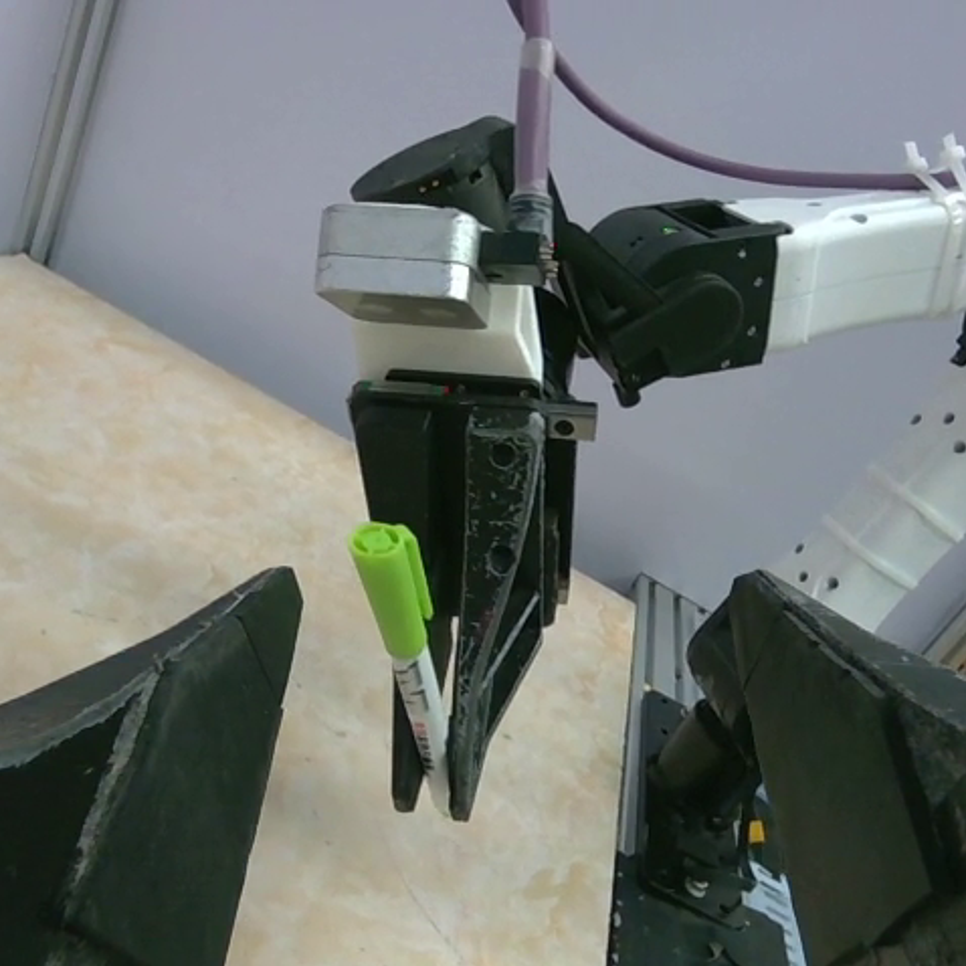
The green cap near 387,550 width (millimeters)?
around 14 millimeters

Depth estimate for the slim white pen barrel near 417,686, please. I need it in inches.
around 8.2 inches

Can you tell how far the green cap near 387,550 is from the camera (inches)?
around 6.8 inches

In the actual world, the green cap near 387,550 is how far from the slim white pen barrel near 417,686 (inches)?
around 2.1 inches

